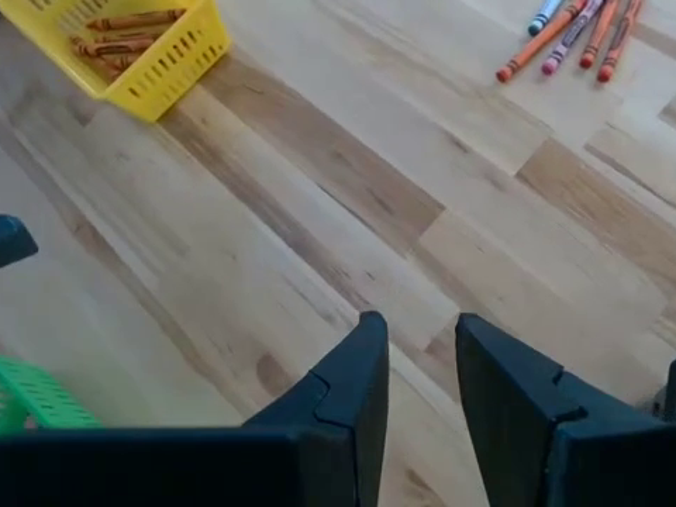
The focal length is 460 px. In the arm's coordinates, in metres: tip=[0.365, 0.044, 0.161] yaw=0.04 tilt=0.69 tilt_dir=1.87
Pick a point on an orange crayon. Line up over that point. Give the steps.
Orange crayon: at (599, 30)
Going straight down, the gripper lands at: (462, 369)
Gap right in the picture ≈ 0.103 m
Gap up in the picture ≈ 0.227 m
Picture right, in the arm's axes = (cos(yaw), sin(yaw)) = (cos(0.04), sin(0.04)) = (0.999, 0.040)
Picture up, in the arm's axes = (-sin(yaw), cos(yaw)) = (-0.040, 0.999)
Move = gap right × picture right + gap up × picture up = 0.103 × (0.999, 0.040) + 0.227 × (-0.040, 0.999) = (0.094, 0.231) m
Goal = tip + move = (0.365, 0.044) + (0.094, 0.231) = (0.459, 0.275) m
Distance to move = √(0.094² + 0.231²) = 0.249 m
Already lined up (within 0.02 m)? 0.249 ≥ 0.02, so no
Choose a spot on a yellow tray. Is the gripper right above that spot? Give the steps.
Yellow tray: at (145, 90)
Going straight down, the gripper lands at: (462, 369)
Gap right in the picture ≈ -0.213 m
Gap up in the picture ≈ 0.190 m
Picture right, in the arm's axes = (cos(yaw), sin(yaw)) = (cos(0.04), sin(0.04)) = (0.999, 0.040)
Picture up, in the arm's axes = (-sin(yaw), cos(yaw)) = (-0.040, 0.999)
Move = gap right × picture right + gap up × picture up = -0.213 × (0.999, 0.040) + 0.190 × (-0.040, 0.999) = (-0.220, 0.181) m
Goal = tip + move = (0.365, 0.044) + (-0.220, 0.181) = (0.145, 0.225) m
Distance to move = √((-0.220)² + 0.181²) = 0.285 m
Lined up (within 0.02 m)? 0.285 ≥ 0.02, so no
